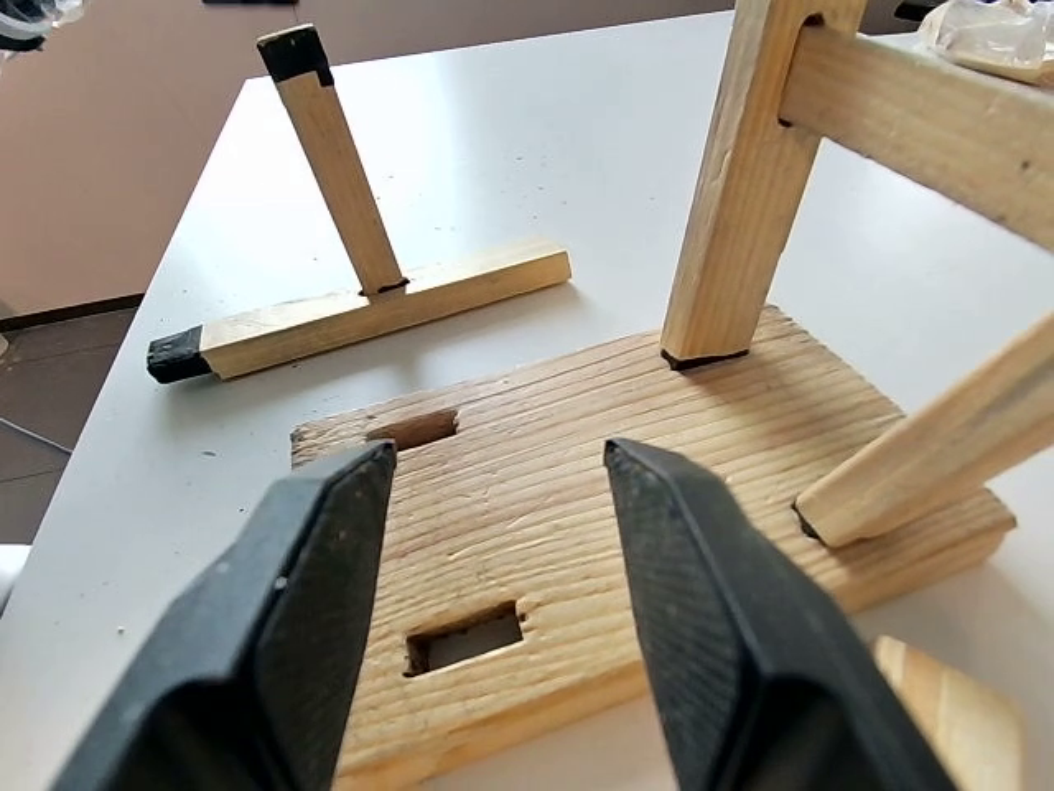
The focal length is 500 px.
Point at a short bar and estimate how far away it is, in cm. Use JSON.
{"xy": [338, 155], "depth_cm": 23.5}
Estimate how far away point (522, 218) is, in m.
0.36
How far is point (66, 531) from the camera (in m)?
0.22
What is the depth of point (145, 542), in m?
0.21
